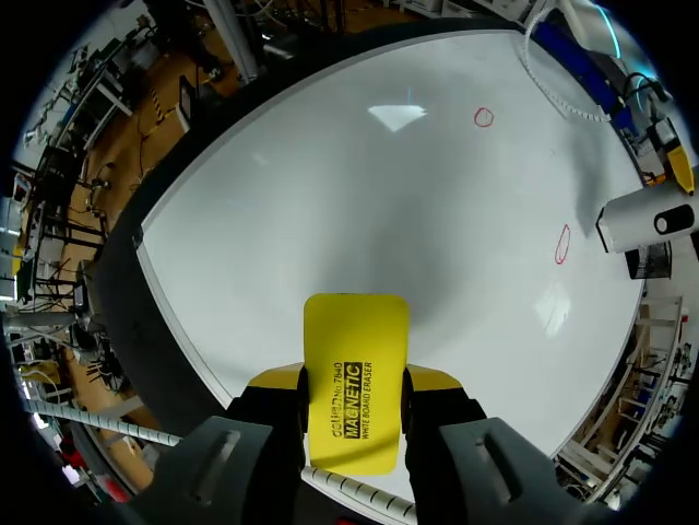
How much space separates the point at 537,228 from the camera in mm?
169

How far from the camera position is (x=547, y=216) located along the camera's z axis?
170mm

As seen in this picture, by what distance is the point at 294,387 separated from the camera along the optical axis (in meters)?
0.07

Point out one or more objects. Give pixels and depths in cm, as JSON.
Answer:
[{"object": "yellow eraser", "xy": [355, 329], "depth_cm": 9.4}]

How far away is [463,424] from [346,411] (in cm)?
5.1

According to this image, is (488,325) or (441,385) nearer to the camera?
(441,385)

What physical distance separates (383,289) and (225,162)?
18.5 centimetres

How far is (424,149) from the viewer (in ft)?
0.58

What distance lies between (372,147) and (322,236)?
0.290 ft

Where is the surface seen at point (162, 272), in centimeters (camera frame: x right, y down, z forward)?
(-19.1, 0.5, 16.8)

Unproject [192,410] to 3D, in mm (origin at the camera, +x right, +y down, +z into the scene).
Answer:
(-168, 148, 158)

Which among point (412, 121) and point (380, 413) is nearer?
point (380, 413)

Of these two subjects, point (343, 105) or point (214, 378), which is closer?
point (214, 378)

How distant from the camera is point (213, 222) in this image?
0.564 feet

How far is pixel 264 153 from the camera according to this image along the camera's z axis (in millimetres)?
177

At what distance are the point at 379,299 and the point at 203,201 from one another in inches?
7.27

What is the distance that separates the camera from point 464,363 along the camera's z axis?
160mm

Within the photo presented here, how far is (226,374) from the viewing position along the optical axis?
0.16m
